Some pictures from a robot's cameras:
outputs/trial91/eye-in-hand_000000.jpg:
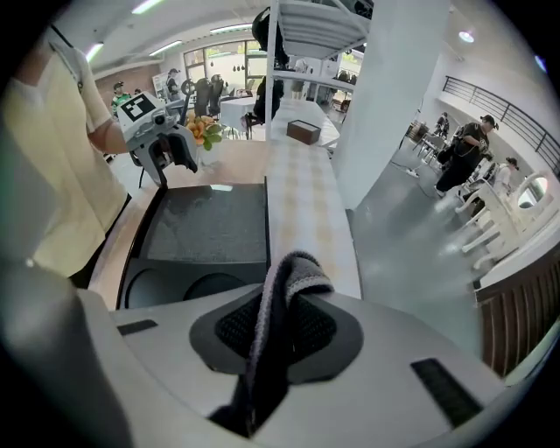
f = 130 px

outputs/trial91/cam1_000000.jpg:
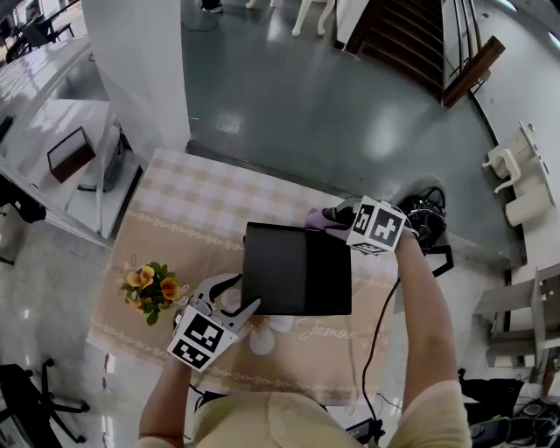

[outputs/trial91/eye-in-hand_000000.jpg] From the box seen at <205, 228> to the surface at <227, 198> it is 6.2 cm.
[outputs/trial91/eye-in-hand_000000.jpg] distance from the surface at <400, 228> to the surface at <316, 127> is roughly 117.3 cm
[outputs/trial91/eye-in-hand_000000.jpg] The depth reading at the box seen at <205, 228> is 17.1 cm.
